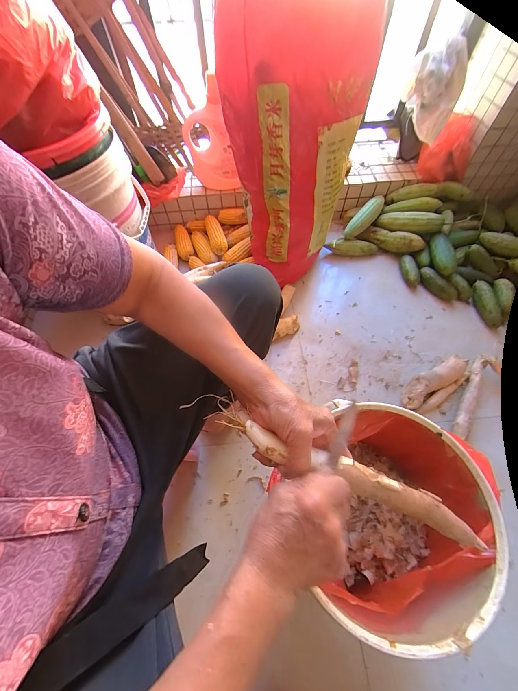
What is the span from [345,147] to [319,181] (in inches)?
4.84

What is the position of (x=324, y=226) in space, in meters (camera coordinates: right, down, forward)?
(0.190, -0.346, 0.795)

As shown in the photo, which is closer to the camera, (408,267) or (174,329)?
(174,329)

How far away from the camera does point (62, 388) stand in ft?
0.627

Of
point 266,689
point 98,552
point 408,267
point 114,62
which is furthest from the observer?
point 408,267

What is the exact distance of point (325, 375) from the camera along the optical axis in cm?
76.3

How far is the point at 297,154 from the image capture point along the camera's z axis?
2.110 feet

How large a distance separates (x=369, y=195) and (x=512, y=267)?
542 mm

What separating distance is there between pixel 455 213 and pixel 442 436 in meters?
1.087

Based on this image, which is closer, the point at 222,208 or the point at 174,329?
the point at 174,329

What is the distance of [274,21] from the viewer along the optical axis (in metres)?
0.385

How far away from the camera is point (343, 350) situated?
80.8cm

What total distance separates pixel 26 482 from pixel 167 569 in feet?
0.815

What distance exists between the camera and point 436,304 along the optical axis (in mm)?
891

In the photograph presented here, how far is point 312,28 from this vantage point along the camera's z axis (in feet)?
1.295

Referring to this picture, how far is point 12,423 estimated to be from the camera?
0.164m

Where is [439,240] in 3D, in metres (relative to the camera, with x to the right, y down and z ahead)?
(0.614, -0.356, 0.933)

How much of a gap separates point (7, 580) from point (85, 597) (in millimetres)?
131

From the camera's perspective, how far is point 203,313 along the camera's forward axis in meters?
0.305

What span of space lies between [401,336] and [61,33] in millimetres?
971

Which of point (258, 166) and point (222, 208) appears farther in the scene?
point (222, 208)

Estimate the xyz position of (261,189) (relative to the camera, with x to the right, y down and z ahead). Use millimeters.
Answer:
(7, -392, 692)

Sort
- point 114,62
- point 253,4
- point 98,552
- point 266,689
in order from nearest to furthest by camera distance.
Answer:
point 98,552
point 253,4
point 266,689
point 114,62
